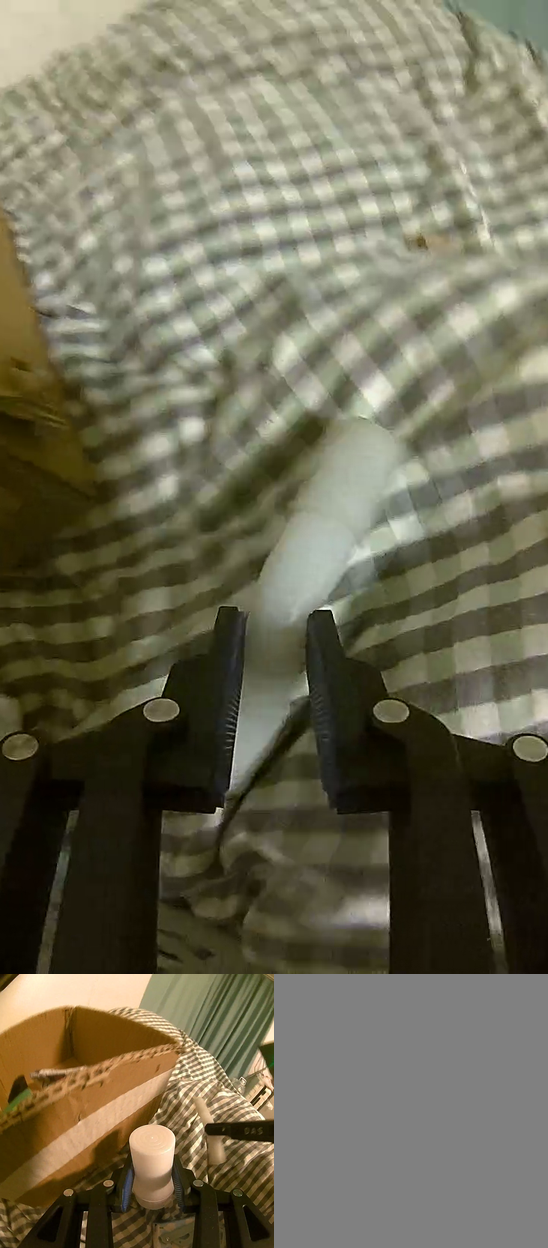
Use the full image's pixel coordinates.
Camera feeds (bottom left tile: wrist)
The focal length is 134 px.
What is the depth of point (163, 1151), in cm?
8.6
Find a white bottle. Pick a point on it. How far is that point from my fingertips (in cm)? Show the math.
Where the fingertips would meet: pixel (152, 1157), depth ~ 13.1 cm
White bottle: pixel (151, 1162), depth ~ 8.8 cm
Forward = object depth - fingertip depth = 8.8 - 13.1 = -4.3 cm
Right of the fingertips ~ 0.0 cm
Down from the fingertips ~ -0.8 cm
Total distance = sqrt(forward**2 + right**2 + down**2) = sqrt((-4.3)**2 + 0.0**2 + (-0.8)**2) = 4.4 cm
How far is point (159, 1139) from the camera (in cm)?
9.4
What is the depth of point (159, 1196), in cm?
11.0
